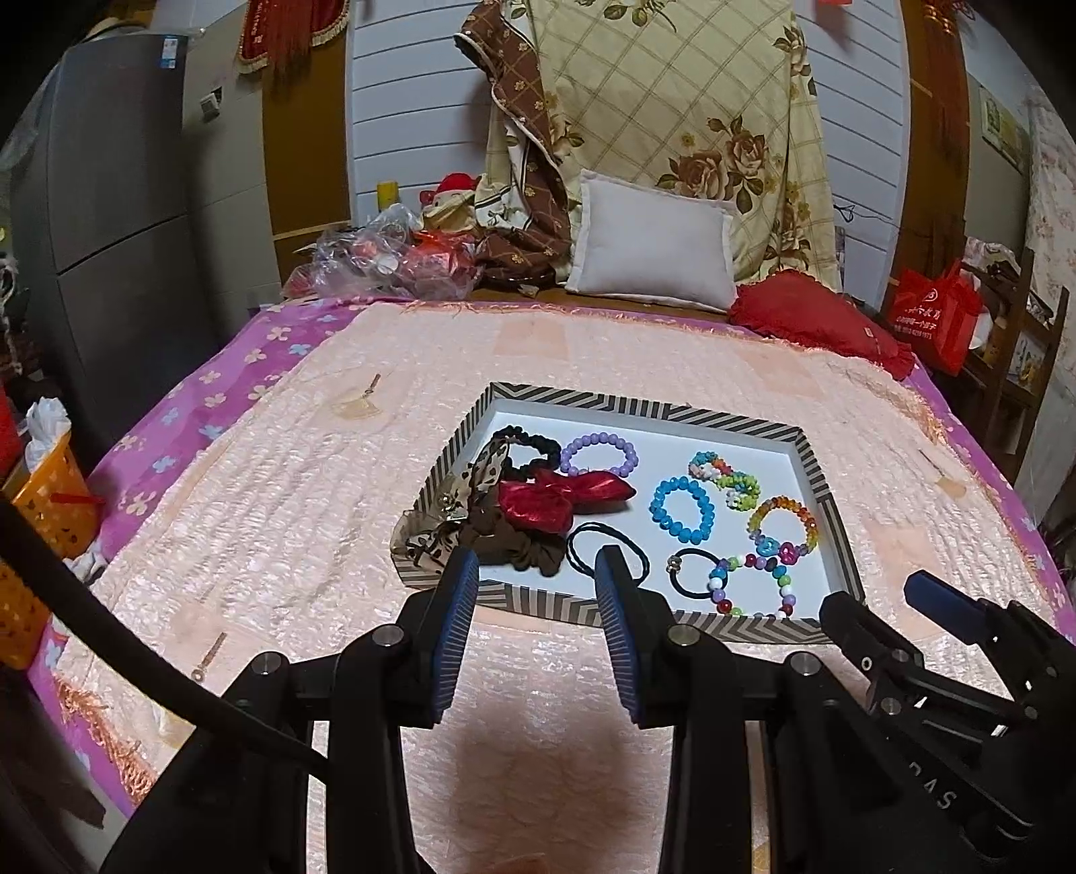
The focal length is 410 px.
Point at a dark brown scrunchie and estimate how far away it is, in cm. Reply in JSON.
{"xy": [487, 532], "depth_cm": 27.6}
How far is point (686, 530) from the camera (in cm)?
30.2
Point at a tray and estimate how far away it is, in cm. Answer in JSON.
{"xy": [666, 435], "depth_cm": 40.4}
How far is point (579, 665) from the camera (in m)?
0.228
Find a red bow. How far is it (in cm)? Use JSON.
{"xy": [539, 505], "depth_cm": 28.3}
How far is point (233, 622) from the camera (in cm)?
22.6
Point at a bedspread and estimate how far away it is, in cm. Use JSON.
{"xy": [267, 544], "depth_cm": 28.7}
